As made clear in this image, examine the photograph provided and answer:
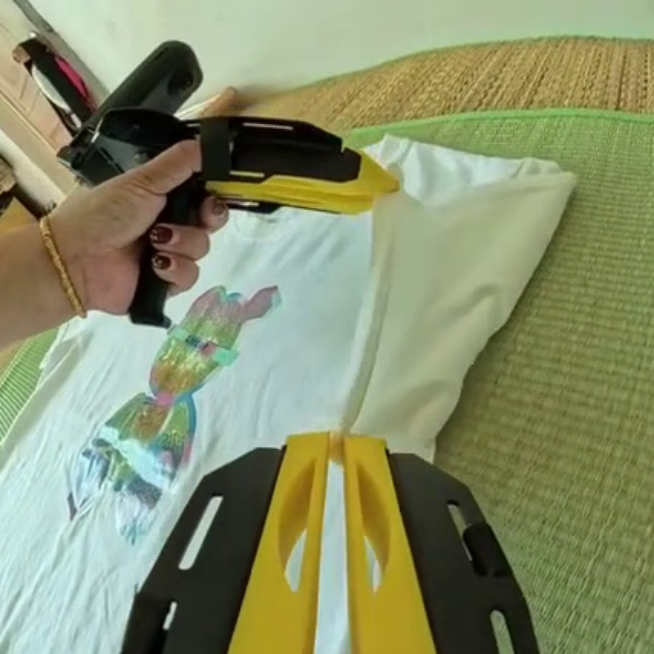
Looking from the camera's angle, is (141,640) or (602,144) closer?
(141,640)

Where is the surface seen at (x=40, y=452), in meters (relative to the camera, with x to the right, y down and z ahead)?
(-0.318, 0.119, 0.399)

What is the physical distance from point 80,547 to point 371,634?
12.26 inches

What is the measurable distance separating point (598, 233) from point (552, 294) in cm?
6.2

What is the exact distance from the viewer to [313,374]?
271 millimetres

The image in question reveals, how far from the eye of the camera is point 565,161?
0.303 meters

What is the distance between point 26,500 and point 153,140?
36.7 centimetres

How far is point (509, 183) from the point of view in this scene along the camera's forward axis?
288 mm

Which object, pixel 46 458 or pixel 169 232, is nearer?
pixel 169 232

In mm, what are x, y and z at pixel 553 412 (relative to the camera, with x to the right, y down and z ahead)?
(106, 35, 182)

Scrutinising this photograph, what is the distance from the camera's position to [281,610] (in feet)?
0.201

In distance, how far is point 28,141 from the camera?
1689 mm

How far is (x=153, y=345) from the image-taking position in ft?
1.339

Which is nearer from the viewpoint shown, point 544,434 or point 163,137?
point 544,434

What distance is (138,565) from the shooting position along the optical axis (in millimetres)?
229

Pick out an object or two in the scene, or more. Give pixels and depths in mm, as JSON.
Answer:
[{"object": "shirt", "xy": [97, 500], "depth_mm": 295}]

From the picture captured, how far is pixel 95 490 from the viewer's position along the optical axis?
30.2 cm

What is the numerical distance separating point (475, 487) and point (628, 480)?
0.068m
